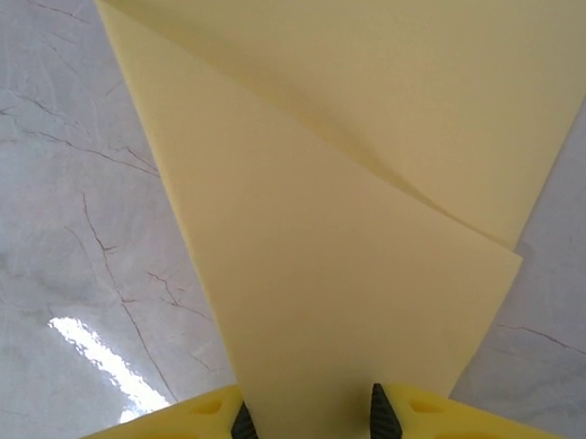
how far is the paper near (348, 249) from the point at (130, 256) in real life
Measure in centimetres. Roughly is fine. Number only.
6
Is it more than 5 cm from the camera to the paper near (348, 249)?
yes
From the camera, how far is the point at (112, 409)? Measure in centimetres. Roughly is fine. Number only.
11
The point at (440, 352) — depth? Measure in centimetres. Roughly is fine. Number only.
10
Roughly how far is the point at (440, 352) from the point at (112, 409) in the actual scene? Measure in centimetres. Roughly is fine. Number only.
8
